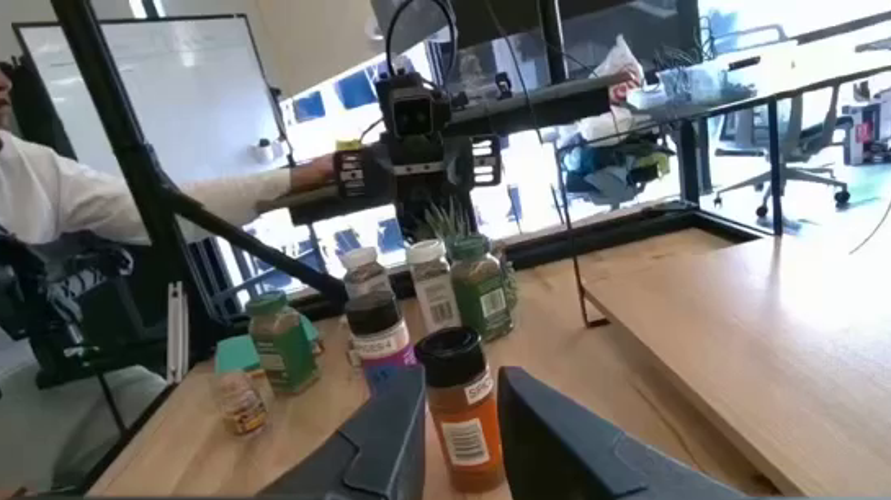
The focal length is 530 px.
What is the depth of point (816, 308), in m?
0.37
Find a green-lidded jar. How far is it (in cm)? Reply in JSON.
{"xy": [278, 332], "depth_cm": 54.6}
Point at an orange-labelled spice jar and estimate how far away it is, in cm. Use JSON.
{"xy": [460, 378], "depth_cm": 32.4}
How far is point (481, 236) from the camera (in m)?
0.56
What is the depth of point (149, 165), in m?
0.69
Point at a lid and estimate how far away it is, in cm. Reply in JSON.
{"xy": [373, 311], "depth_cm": 44.9}
